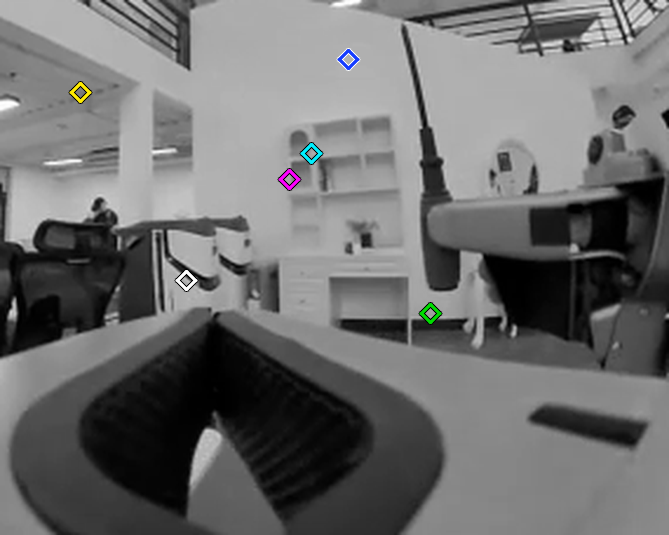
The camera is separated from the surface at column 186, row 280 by 2.34m.
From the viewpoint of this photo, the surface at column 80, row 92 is 2.88m away.
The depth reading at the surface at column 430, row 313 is 3.25m.
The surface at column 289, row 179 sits 3.21m from the camera.
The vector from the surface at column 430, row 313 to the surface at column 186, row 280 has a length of 2.03m.
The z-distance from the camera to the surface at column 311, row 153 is 3.09m.
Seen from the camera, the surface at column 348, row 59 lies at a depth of 2.96m.
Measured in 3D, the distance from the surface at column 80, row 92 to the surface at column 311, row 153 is 2.71m.
